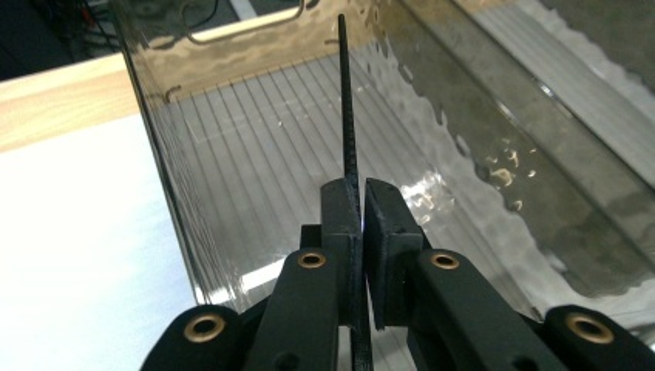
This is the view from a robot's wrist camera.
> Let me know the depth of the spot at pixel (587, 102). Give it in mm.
264 mm, roughly.
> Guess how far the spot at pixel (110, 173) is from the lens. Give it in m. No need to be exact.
Roughly 0.22 m from the viewpoint.
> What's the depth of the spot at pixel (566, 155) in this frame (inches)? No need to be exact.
7 in from the camera.
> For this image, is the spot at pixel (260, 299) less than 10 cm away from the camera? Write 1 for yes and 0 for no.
0
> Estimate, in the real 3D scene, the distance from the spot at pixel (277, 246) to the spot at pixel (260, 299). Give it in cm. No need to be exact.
The distance is about 3 cm.
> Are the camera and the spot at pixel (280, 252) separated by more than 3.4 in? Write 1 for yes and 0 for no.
1
